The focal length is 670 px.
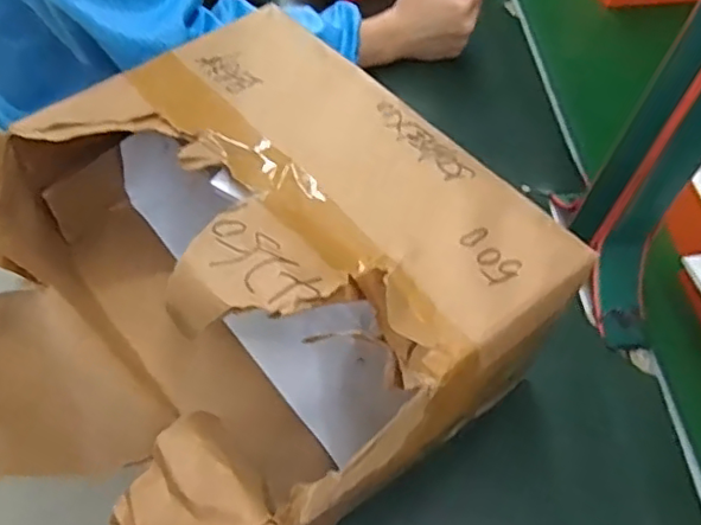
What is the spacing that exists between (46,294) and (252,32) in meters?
0.263

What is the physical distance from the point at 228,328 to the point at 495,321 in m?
0.240

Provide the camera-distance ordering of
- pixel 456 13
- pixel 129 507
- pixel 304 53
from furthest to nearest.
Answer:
pixel 456 13 → pixel 304 53 → pixel 129 507

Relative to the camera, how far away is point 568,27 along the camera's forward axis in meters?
0.957

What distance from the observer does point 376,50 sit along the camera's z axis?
756 millimetres

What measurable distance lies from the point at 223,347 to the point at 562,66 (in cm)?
67.3

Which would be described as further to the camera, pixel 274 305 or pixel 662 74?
pixel 662 74

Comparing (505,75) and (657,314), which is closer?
(657,314)

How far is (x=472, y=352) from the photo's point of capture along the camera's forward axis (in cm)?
38.3

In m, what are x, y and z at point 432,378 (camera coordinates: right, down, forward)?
(0.042, 0.063, 0.369)

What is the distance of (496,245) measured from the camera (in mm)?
427

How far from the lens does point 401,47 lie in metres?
0.757

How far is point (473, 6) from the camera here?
735 mm

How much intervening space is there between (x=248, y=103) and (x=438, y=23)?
0.327m

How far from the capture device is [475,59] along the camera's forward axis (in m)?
0.802

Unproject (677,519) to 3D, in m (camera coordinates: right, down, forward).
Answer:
(0.228, 0.182, 0.503)

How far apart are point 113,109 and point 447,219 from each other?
0.264m

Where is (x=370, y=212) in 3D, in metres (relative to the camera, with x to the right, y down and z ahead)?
(0.011, -0.032, 0.440)

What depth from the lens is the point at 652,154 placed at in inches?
19.83

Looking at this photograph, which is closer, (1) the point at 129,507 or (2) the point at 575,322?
(1) the point at 129,507

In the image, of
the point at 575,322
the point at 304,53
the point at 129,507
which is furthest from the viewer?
the point at 575,322

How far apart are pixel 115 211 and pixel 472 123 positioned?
0.396 m

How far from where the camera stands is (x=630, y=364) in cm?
57.2
